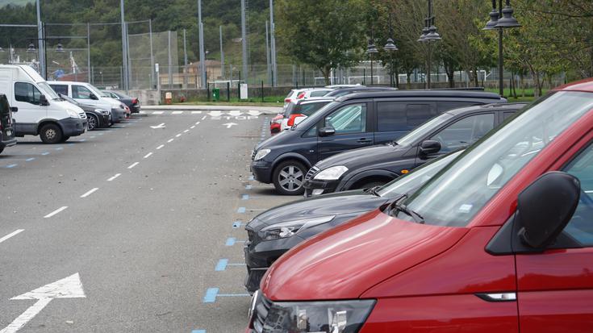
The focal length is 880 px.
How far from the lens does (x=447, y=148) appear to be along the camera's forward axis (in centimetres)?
1177

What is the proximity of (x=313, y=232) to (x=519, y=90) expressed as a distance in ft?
246

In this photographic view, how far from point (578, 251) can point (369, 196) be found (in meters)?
4.29

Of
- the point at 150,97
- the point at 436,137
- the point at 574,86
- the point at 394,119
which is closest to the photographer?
the point at 574,86

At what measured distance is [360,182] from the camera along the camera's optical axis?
11781 millimetres

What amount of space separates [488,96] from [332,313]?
37.0 ft

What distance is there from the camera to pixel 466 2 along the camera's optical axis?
44031mm

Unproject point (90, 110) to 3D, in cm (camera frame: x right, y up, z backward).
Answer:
(-904, 248, -3884)

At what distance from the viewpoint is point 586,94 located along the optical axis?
3600 millimetres

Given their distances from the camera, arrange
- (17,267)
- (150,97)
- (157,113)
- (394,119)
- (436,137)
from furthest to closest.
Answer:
(150,97) > (157,113) > (394,119) > (436,137) > (17,267)

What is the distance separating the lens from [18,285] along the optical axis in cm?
882

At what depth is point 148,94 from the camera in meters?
68.0

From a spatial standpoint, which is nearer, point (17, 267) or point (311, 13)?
point (17, 267)

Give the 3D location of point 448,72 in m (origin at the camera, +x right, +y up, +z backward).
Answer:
(10.94, 6.77, -63.38)

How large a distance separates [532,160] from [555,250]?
375 millimetres

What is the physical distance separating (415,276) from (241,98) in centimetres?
6920

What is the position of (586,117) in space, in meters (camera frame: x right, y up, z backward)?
(1.10, 0.19, -3.34)

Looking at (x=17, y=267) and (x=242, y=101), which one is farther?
(x=242, y=101)

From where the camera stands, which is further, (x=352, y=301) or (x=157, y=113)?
(x=157, y=113)

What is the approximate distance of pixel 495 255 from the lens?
3193 millimetres

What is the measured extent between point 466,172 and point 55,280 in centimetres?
611

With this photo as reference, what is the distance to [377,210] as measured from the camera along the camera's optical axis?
4367 mm

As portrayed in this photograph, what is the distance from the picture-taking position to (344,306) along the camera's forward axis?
3277 millimetres
